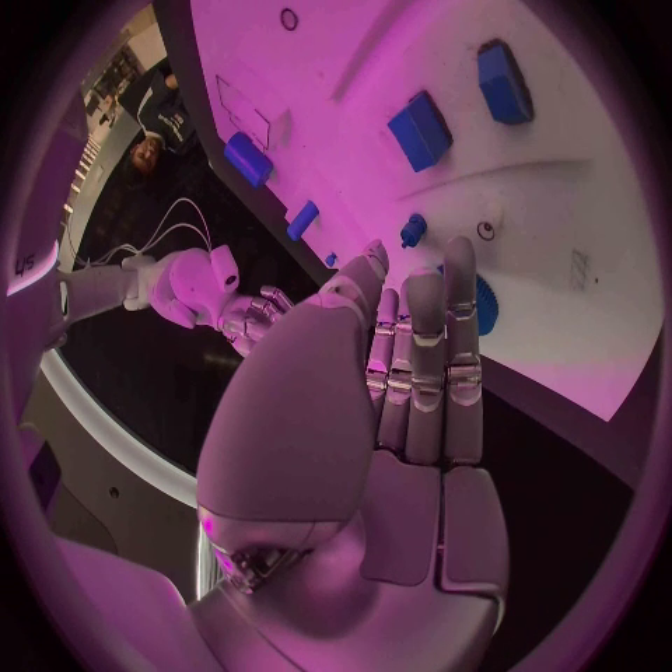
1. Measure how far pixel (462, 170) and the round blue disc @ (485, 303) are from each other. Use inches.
2.9
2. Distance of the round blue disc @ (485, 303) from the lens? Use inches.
4.2
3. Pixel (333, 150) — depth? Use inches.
4.7
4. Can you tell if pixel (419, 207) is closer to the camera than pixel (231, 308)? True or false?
True
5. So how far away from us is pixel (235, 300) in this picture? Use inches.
10.9
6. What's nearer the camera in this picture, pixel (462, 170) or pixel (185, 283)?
pixel (462, 170)
